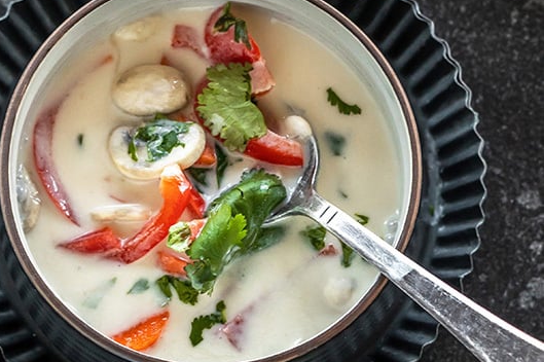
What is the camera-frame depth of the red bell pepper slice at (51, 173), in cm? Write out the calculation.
Edge pixels: (52, 107), (74, 224)
True size across the line of sight ≈ 4.5 cm
Size in pixels = √((74 - 52)² + (224 - 107)²) = 119 px
Focal length ≈ 1520 px
Depth = focal length × true size / size in pixels = 1520 × 4.5 / 119 = 57.5 cm
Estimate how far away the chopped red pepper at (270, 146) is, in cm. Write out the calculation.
Edge pixels: (247, 142), (303, 164)
True size across the line of sight ≈ 2.3 cm
Size in pixels = √((303 - 247)² + (164 - 142)²) = 60 px
Depth = focal length × true size / size in pixels = 1520 × 2.3 / 60 = 58.3 cm
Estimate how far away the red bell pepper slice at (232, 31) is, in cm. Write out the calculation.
Edge pixels: (227, 4), (227, 64)
True size across the line of sight ≈ 2.3 cm
Size in pixels = 64 - 4 = 60 px
Depth = focal length × true size / size in pixels = 1520 × 2.3 / 60 = 58.3 cm
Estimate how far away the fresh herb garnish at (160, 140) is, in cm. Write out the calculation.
Edge pixels: (127, 152), (192, 123)
True size across the line of sight ≈ 2.7 cm
Size in pixels = √((192 - 127)² + (152 - 123)²) = 71 px
Depth = focal length × true size / size in pixels = 1520 × 2.7 / 71 = 57.8 cm
